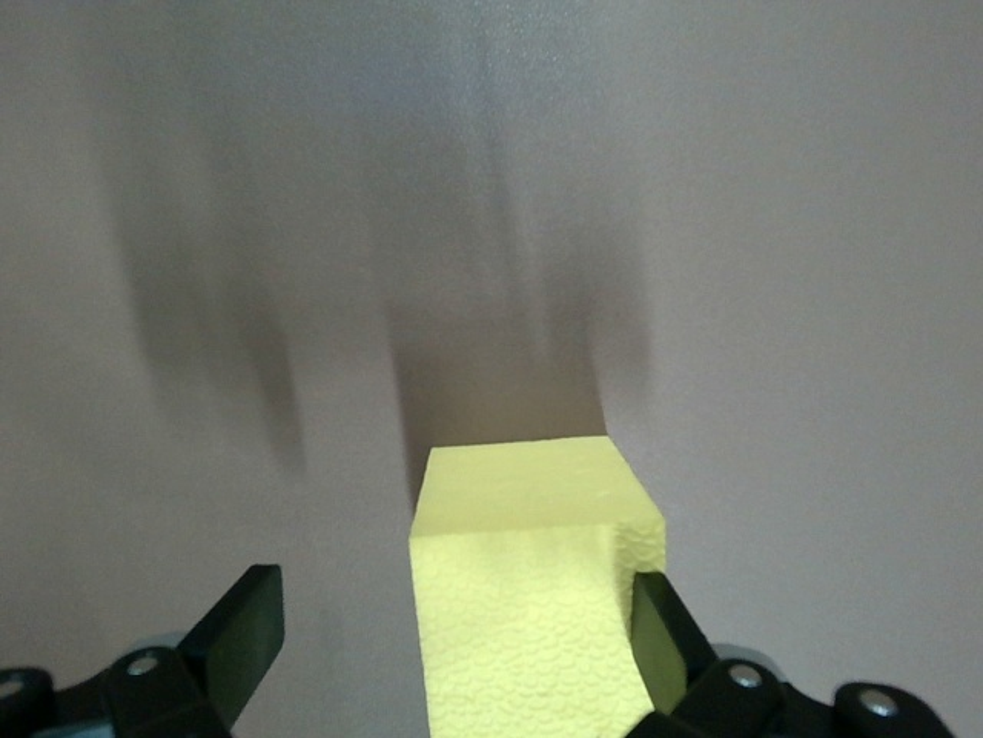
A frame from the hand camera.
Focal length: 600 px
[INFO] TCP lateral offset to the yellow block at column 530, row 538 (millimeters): right 18
